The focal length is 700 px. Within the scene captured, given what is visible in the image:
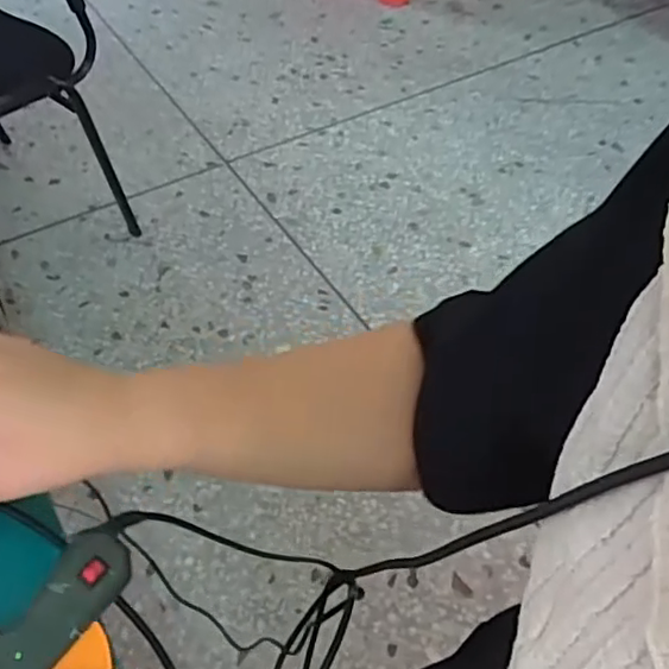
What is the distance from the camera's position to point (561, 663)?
0.237m

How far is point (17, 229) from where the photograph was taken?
150.7 cm

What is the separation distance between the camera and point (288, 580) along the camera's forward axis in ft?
3.606

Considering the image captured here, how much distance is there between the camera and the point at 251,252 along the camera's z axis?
59.42 inches

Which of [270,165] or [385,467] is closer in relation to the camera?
[385,467]

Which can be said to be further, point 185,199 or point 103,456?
point 185,199

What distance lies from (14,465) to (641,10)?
2.333m

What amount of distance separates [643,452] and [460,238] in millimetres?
1394

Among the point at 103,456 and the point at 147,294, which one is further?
the point at 147,294

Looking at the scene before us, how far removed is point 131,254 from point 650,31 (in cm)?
158.9

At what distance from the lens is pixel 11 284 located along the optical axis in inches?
53.55

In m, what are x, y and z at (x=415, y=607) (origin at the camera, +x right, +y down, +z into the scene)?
(0.120, 0.426, 1.097)

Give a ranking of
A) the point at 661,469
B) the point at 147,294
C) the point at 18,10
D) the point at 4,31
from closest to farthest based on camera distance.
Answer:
1. the point at 661,469
2. the point at 4,31
3. the point at 147,294
4. the point at 18,10

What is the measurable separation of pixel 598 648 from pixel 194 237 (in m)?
1.376

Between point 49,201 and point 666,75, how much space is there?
1608mm

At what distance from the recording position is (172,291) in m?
1.420

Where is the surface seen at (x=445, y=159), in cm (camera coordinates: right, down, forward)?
(25.3, -41.6, 175.3)

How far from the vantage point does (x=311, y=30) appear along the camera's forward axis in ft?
6.477

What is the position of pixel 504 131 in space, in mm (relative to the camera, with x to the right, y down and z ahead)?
(406, -499, 1831)

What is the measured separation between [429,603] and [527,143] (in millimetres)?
1173

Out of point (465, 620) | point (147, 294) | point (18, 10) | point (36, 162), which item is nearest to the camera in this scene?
point (465, 620)

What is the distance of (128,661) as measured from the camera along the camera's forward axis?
1.002 metres

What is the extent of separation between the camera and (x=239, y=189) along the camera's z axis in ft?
5.270
